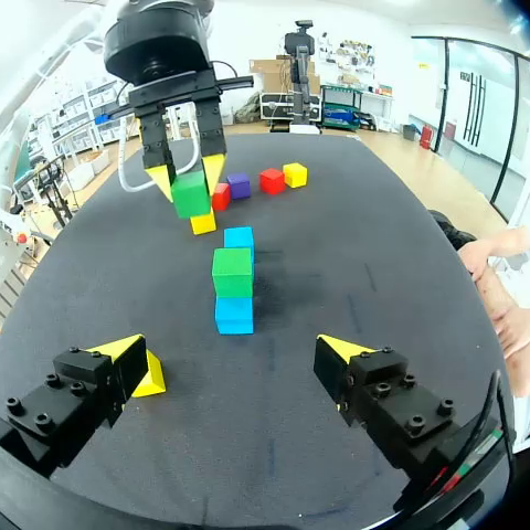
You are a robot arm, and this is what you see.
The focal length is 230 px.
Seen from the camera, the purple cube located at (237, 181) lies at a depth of 33.9 centimetres.
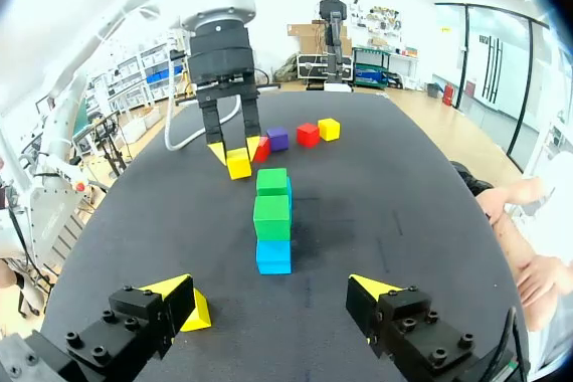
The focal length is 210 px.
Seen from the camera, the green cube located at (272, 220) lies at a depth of 17.4 centimetres.
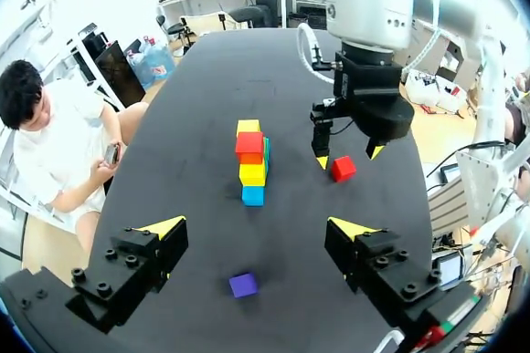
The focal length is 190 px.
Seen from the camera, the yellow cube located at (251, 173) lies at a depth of 23.7 centimetres.
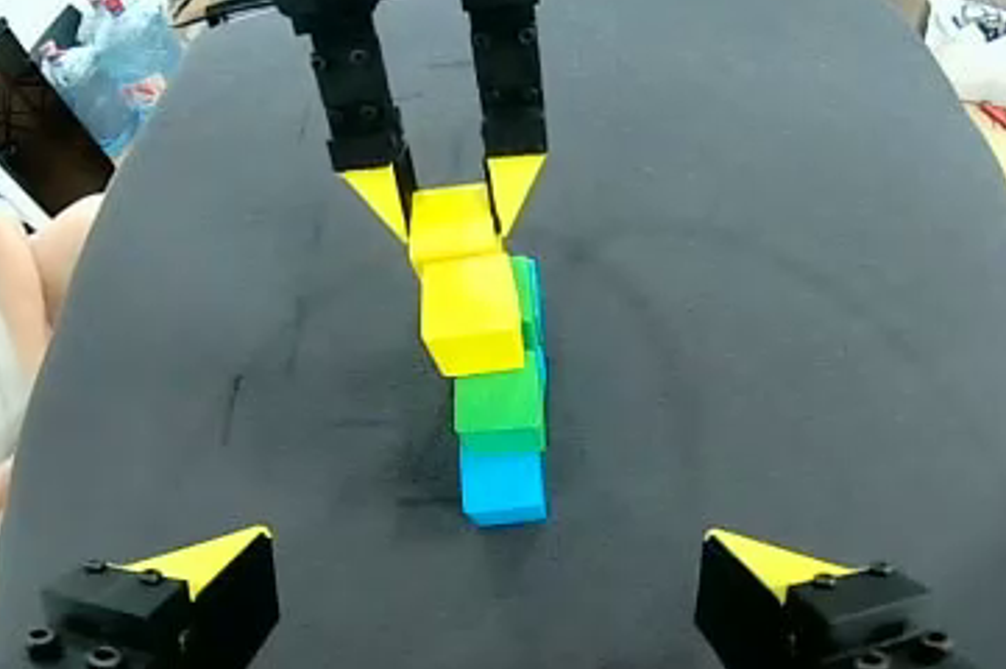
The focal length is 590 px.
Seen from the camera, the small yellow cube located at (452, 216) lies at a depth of 20.9 centimetres.
